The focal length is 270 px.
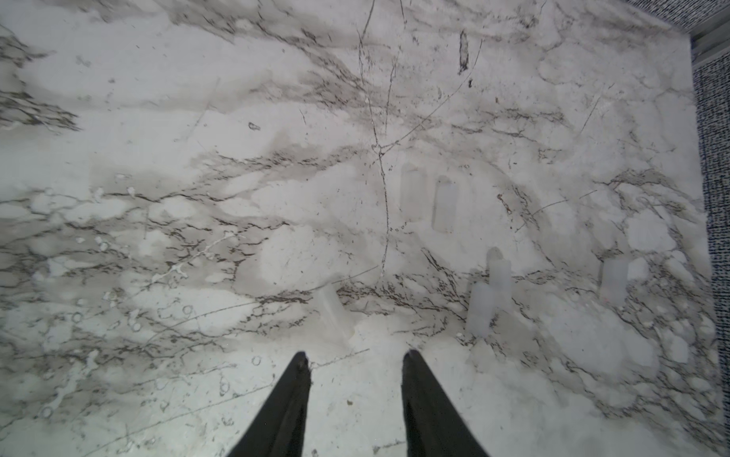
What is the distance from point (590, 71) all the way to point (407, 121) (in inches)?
8.68

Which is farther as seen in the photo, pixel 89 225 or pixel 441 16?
pixel 441 16

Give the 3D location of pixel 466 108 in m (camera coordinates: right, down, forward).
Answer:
(0.092, -0.102, 0.240)

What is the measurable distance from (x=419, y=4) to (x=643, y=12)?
0.953 ft

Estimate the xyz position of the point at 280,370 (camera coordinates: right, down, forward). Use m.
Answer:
(-0.056, 0.086, 0.176)

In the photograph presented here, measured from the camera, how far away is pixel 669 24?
0.327 m

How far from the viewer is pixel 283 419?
0.066 m

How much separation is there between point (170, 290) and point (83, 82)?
0.488 ft

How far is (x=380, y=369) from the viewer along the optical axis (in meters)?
0.190

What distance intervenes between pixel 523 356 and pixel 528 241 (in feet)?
0.283

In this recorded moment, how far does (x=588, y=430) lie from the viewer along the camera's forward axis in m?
0.218

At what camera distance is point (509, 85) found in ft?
0.837

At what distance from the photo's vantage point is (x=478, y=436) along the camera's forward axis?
198 millimetres

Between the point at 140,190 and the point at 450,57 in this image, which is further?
the point at 450,57

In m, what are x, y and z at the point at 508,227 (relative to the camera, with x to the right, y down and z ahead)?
(0.122, -0.002, 0.231)

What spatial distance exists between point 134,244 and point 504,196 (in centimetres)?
28.0

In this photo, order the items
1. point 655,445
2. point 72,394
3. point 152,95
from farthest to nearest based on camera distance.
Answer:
1. point 655,445
2. point 152,95
3. point 72,394

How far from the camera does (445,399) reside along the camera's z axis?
0.241 ft

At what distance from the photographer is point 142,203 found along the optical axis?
0.566ft

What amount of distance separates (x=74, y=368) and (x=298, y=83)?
225 millimetres

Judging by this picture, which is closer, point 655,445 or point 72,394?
point 72,394

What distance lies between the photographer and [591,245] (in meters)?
0.246

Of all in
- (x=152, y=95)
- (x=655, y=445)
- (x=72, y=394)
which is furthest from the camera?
(x=655, y=445)
